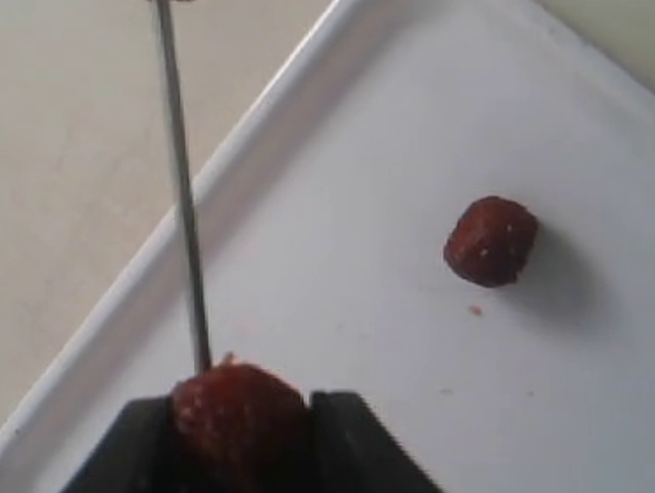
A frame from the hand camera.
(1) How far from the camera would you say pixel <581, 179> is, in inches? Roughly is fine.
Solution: 10 in
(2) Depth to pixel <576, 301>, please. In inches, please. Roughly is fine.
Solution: 10 in
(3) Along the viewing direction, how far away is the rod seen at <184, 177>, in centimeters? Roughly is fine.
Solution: 27 cm
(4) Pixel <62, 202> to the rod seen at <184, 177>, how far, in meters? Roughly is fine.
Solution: 0.06 m
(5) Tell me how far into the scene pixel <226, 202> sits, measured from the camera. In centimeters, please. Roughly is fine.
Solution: 28 cm
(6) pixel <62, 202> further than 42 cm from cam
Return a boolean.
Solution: False
